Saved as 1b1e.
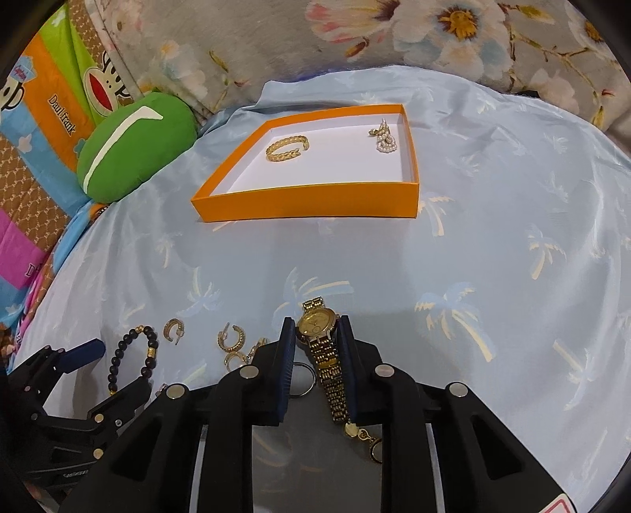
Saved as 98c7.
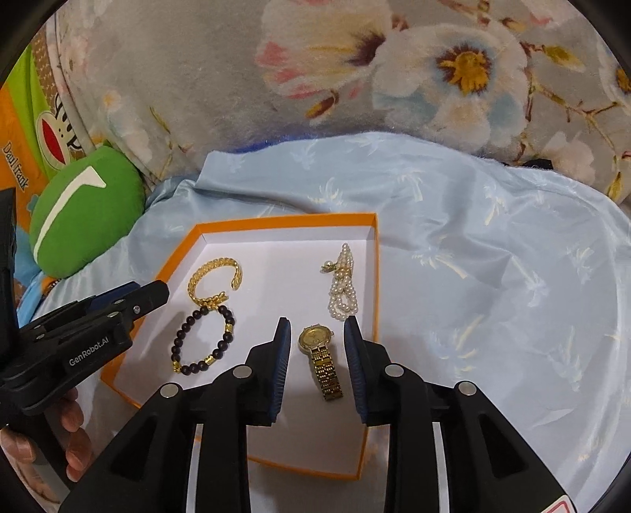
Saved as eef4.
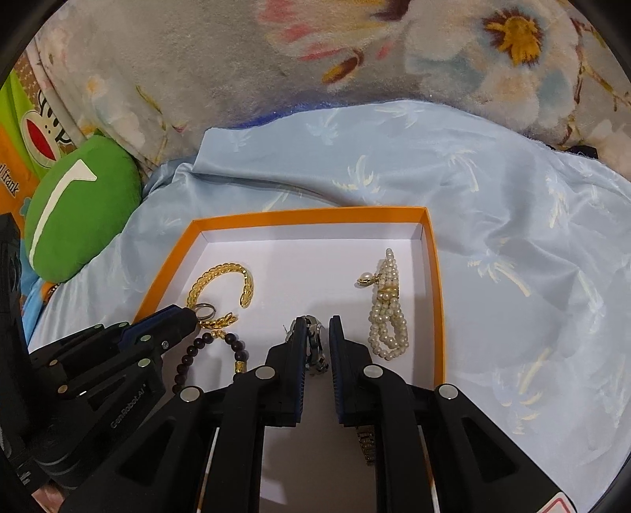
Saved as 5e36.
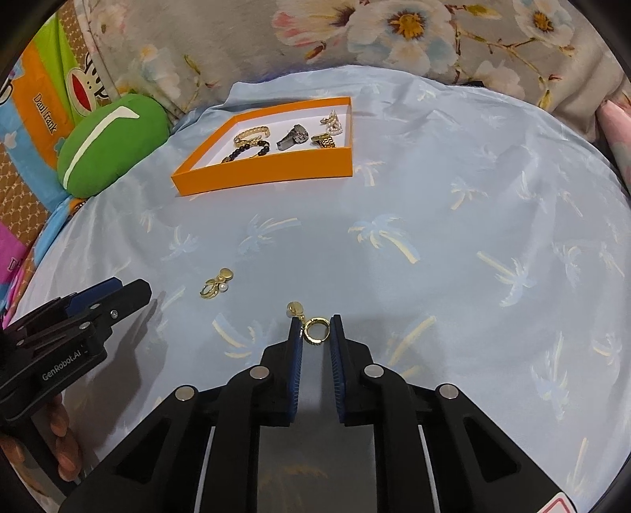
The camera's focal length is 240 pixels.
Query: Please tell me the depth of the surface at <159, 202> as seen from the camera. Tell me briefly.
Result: Roughly 10.4 inches from the viewpoint.
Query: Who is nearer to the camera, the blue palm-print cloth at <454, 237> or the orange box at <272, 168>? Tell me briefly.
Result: The blue palm-print cloth is closer.
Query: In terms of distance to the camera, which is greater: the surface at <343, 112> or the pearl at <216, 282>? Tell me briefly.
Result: My answer is the surface at <343, 112>.
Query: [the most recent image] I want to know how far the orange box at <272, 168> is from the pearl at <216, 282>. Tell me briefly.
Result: Around 4.9 inches.
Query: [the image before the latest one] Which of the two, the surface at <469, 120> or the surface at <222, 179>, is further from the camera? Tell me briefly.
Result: I'd go with the surface at <222, 179>.
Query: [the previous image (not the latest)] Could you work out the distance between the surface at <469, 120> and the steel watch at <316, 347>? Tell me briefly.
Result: My estimate is 9.3 inches.
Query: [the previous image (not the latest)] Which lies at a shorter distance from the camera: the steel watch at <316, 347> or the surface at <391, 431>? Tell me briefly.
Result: That's the surface at <391, 431>.
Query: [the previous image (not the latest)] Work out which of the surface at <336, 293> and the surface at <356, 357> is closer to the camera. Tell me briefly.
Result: The surface at <356, 357>, I think.
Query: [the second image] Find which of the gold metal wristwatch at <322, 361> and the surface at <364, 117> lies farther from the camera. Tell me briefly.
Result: The surface at <364, 117>, by depth.
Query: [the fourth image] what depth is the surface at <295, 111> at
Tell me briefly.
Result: It's 13.6 inches away.
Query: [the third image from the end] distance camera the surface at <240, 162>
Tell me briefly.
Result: The surface at <240, 162> sits about 12.5 inches away.
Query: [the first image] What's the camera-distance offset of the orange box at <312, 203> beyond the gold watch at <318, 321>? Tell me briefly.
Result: My estimate is 2.5 inches.
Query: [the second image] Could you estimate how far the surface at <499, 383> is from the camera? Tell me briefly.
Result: Estimated at 4.4 inches.
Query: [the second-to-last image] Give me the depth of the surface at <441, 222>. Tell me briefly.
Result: Estimated at 6.5 inches.
